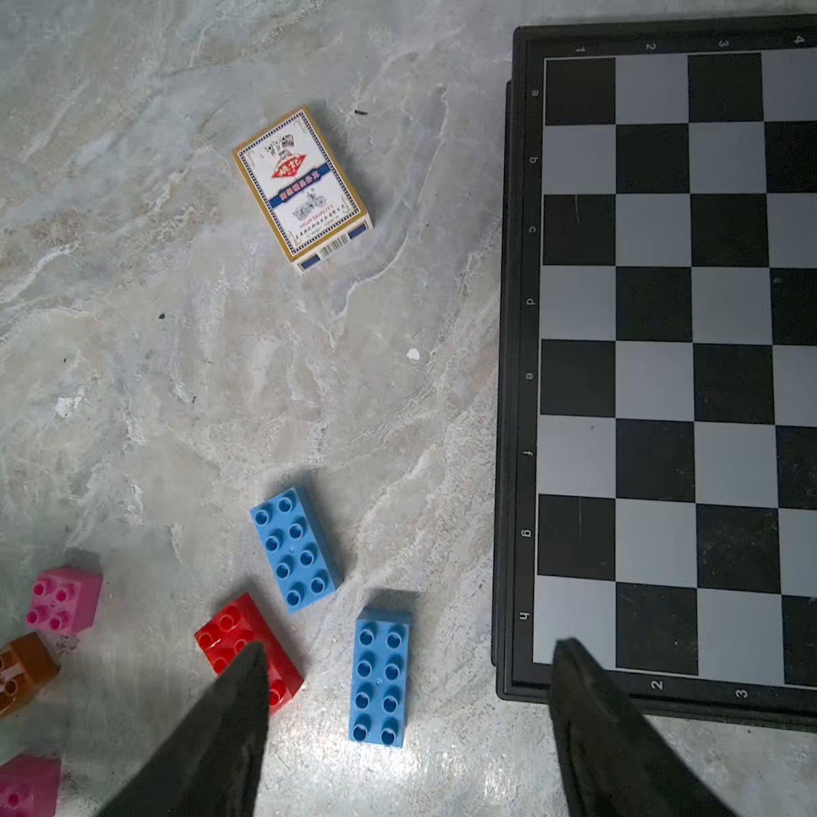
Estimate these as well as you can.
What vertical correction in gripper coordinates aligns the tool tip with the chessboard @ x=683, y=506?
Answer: down 6.1 cm
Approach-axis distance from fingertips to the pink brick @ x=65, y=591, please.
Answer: 14.2 cm
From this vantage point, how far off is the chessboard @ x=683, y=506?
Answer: 23.5 cm
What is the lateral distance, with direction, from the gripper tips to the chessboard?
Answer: right 14.2 cm
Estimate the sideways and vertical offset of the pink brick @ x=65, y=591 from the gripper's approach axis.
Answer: left 21.2 cm, down 13.7 cm
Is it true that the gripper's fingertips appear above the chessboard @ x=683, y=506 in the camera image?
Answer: no
